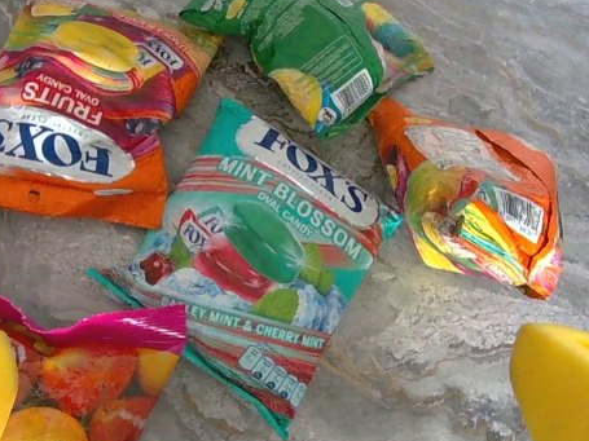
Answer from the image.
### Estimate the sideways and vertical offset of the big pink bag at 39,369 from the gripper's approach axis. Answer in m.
Move 0.095 metres to the left and 0.100 metres down.

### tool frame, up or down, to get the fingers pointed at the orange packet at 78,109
You'd move down.

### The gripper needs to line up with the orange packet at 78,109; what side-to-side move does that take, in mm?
Looks like 103 millimetres to the left.

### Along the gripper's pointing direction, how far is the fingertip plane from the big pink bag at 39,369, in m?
Still 0.087 metres.

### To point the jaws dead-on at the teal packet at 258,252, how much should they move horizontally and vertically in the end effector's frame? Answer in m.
Aligning the claw with the teal packet at 258,252 in the tool frame takes 0.001 metres to the left and 0.082 metres down.

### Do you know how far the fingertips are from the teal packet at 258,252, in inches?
About 6.6 inches.

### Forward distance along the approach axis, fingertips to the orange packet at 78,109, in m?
The orange packet at 78,109: 0.203 metres.

